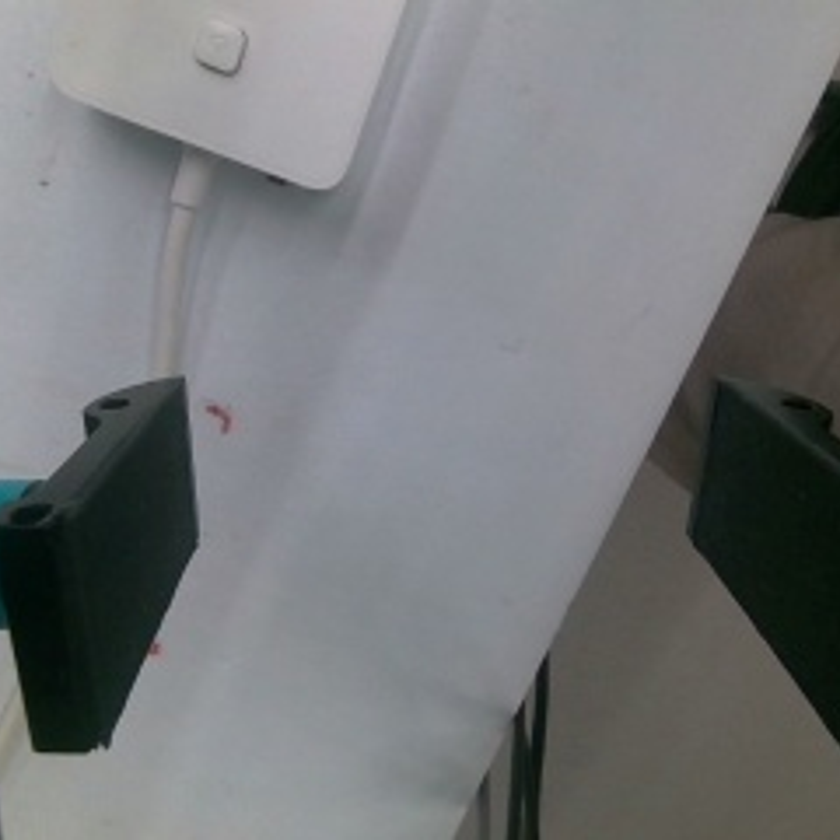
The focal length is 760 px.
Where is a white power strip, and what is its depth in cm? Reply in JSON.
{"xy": [246, 78], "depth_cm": 20.5}
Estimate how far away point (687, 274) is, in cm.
25.2
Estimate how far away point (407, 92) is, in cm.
23.5
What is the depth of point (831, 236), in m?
0.413
